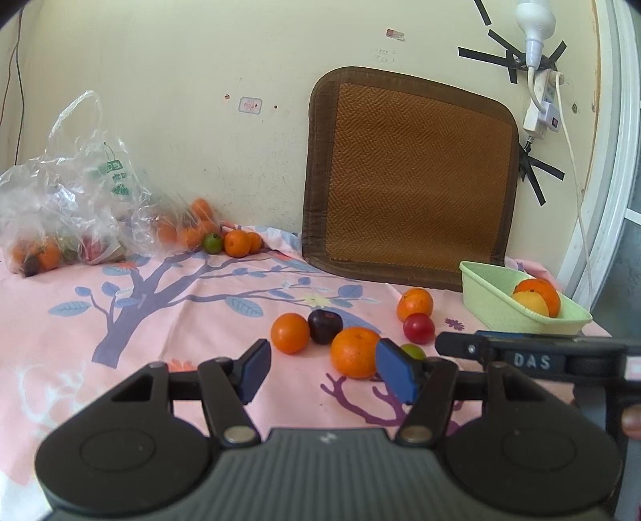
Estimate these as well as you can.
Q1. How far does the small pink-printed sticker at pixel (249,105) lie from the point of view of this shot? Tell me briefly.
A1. Roughly 384 millimetres from the viewpoint.

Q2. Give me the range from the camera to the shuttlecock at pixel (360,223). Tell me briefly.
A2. No shuttlecock in view, so I can't say.

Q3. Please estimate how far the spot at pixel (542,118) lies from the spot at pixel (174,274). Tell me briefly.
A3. Roughly 613 millimetres in a straight line.

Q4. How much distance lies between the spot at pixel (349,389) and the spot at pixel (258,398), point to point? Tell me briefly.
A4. It comes to 64 millimetres.

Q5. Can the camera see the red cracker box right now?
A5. no

